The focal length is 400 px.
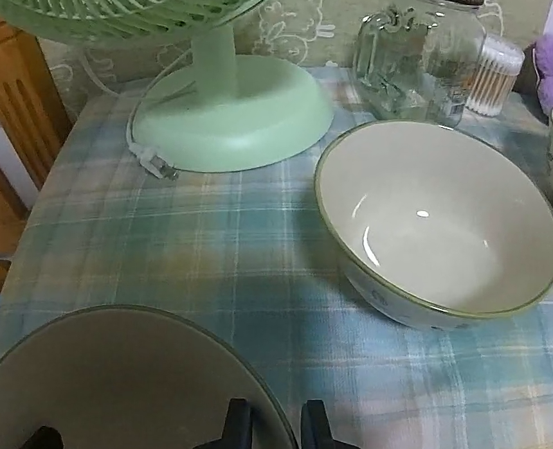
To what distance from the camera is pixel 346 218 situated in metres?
0.19

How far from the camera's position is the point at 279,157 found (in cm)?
29.1

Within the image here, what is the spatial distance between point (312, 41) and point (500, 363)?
0.35 meters

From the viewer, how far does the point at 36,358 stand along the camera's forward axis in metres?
0.12

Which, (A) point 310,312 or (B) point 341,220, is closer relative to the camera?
(B) point 341,220

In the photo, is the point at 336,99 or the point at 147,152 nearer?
the point at 147,152

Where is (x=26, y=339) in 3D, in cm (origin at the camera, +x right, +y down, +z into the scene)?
(-9.1, 3.7, 11.9)

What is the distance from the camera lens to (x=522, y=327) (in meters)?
0.20

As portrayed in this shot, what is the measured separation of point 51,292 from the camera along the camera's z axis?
219mm

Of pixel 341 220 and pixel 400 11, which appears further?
pixel 400 11

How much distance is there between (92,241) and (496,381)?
0.856ft

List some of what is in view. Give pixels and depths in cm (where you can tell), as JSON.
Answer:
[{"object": "plaid tablecloth", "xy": [502, 419], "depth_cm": 16.4}, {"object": "green desk fan", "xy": [232, 123], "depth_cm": 29.5}, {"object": "medium bowl", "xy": [438, 232], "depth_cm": 21.6}, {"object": "glass jar", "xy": [425, 52]}]

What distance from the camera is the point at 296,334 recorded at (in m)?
0.20

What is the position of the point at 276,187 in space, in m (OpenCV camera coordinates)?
(0.000, -0.026, 0.274)

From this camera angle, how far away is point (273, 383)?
18.2 centimetres

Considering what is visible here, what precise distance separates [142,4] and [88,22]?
3.3 cm

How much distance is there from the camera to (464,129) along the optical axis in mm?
332

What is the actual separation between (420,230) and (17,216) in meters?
0.56
